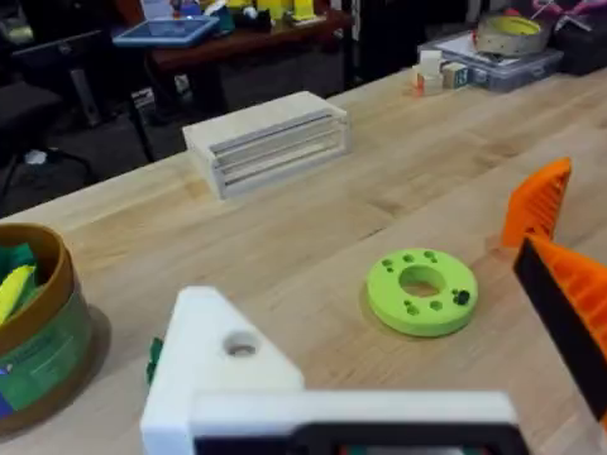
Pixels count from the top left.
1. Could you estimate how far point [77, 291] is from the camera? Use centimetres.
33.9 centimetres.
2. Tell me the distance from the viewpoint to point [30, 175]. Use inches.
101.8 inches.
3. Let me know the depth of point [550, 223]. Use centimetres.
40.4 centimetres.
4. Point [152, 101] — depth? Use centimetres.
326.1 centimetres.
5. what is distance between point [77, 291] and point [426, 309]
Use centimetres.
26.3 centimetres.
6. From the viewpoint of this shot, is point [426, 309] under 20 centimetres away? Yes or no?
No.
